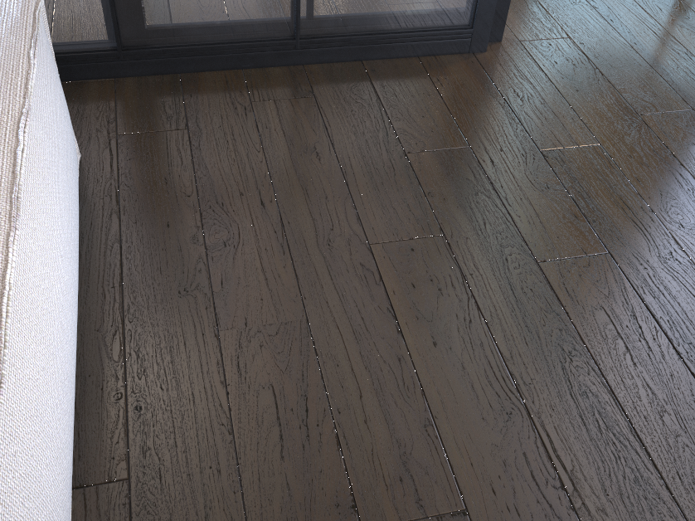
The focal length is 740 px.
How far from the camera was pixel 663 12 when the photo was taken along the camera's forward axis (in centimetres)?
216

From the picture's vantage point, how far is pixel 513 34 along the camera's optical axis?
2.01 metres

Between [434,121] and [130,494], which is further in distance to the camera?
[434,121]

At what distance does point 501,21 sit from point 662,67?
0.44 m

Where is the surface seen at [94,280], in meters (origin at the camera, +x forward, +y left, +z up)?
(1.28, 0.44, -0.04)

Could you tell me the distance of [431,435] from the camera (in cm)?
110

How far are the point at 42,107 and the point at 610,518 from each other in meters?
1.02

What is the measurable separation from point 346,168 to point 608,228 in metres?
0.54

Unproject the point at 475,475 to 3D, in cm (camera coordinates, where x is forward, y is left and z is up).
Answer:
(105, -18, -31)

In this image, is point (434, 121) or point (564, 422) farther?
point (434, 121)

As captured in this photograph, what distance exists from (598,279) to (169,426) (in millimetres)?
802

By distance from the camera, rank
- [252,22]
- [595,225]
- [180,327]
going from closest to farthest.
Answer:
[180,327]
[595,225]
[252,22]

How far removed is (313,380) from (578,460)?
416 mm

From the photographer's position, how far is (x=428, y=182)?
1.53m

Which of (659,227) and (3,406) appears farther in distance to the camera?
(659,227)

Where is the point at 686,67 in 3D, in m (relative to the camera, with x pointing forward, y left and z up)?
(1.94, -0.89, 0.51)

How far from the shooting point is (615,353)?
1.23 m

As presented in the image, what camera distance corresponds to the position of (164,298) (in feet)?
4.14

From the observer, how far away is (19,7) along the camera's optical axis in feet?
4.04

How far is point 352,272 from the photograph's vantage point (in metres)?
1.33

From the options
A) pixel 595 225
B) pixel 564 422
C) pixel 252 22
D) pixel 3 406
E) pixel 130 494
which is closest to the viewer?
pixel 3 406

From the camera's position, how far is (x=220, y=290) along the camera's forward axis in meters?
1.28

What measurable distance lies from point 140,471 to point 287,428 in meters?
0.22
